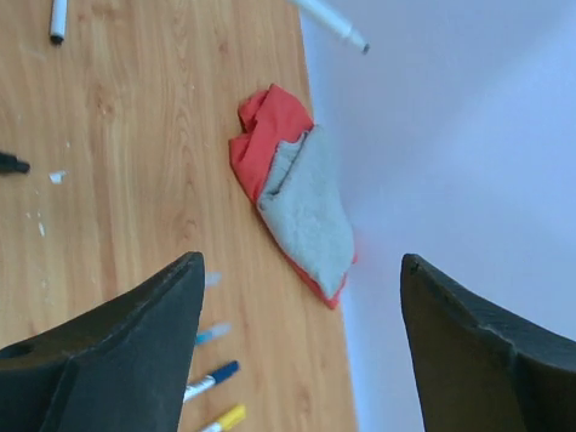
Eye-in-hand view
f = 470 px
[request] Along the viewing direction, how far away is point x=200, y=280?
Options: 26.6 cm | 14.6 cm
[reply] 14.6 cm
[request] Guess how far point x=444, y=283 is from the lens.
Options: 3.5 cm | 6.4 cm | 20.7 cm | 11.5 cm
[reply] 11.5 cm
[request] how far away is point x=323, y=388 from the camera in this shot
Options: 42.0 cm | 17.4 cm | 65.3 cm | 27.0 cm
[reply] 65.3 cm
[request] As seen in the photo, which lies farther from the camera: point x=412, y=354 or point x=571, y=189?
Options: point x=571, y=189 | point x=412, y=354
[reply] point x=571, y=189
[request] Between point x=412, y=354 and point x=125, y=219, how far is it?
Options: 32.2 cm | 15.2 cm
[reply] 32.2 cm
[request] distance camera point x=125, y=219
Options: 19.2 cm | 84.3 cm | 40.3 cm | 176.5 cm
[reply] 40.3 cm
